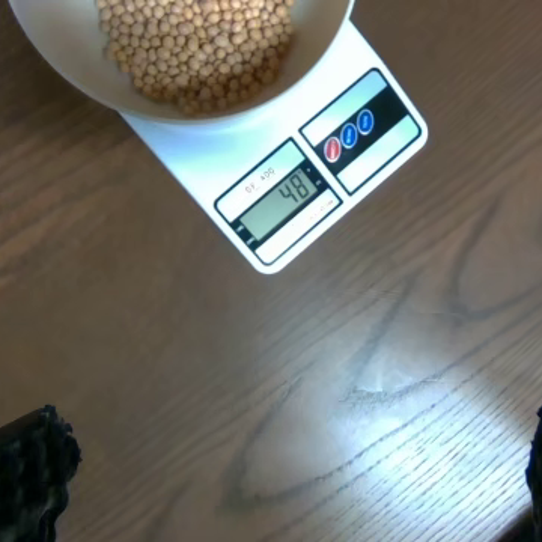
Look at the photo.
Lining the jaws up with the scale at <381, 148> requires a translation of 2.0 inches right and 0.1 inches up.
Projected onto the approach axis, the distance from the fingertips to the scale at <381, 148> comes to 10.2 inches.
